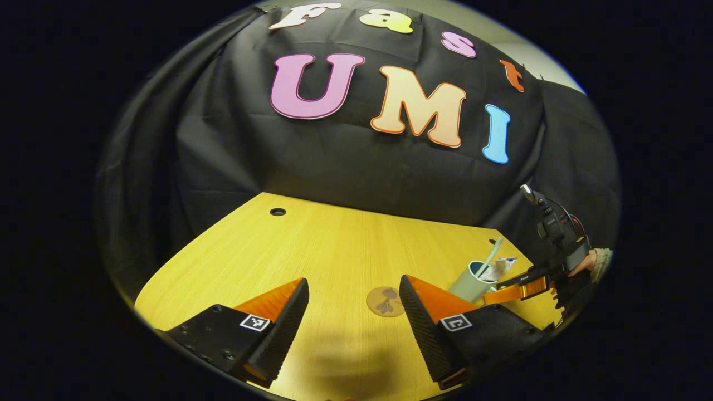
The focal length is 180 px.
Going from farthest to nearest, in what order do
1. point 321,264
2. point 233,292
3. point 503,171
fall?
point 503,171 → point 321,264 → point 233,292

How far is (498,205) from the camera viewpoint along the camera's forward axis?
0.639m

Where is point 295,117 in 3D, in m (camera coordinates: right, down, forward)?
(-0.203, -0.333, 0.493)

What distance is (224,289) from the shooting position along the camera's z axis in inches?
8.73

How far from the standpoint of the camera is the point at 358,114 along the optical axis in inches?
19.85

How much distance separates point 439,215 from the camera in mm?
671

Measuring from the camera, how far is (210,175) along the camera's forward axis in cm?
50.1

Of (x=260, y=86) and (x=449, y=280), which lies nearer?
(x=449, y=280)

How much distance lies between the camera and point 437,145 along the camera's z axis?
1.796ft

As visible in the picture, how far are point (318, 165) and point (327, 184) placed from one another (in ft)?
0.265

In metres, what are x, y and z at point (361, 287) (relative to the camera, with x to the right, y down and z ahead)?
(0.009, 0.182, 0.321)

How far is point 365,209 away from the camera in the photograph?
0.662 meters

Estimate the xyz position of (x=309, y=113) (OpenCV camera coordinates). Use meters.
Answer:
(-0.153, -0.340, 0.491)

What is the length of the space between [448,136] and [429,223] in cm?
38.5

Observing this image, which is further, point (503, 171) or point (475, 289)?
point (503, 171)

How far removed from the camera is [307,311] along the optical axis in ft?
0.793

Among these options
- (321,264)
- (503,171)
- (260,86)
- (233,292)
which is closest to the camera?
(233,292)

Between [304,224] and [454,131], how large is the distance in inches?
24.52

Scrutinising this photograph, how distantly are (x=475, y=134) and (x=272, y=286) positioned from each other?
32.17 inches

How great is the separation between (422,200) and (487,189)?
1.024 ft

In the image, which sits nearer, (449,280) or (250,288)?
(250,288)

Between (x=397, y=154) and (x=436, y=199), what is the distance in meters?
0.248

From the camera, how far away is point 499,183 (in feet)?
1.935
